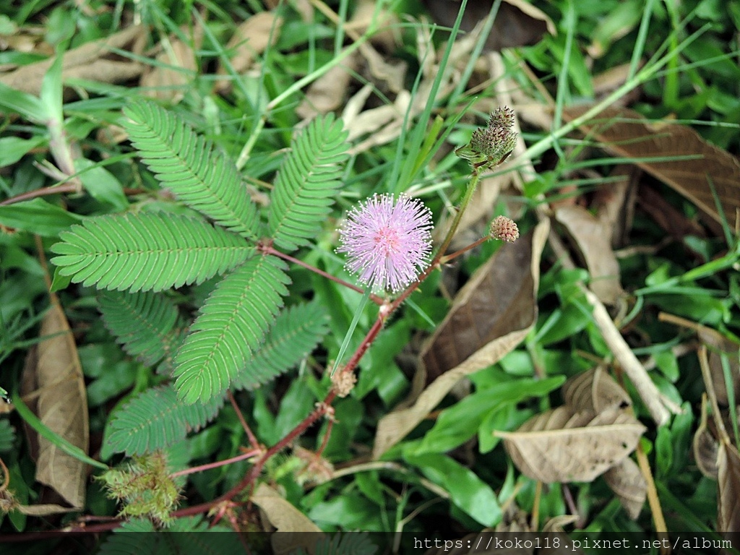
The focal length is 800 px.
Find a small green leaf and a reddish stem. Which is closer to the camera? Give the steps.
Small green leaf: pixel (460, 487), depth: about 20.8 cm
Reddish stem: pixel (317, 271), depth: about 16.8 cm
Compare the depths: 16.8 < 20.8
Closer: reddish stem
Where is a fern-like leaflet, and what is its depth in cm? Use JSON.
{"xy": [147, 251], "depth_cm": 15.9}
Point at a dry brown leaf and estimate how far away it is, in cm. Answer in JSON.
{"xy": [475, 330], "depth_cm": 21.5}
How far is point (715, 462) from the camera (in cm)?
21.7
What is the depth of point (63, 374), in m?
0.207
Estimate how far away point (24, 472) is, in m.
0.202
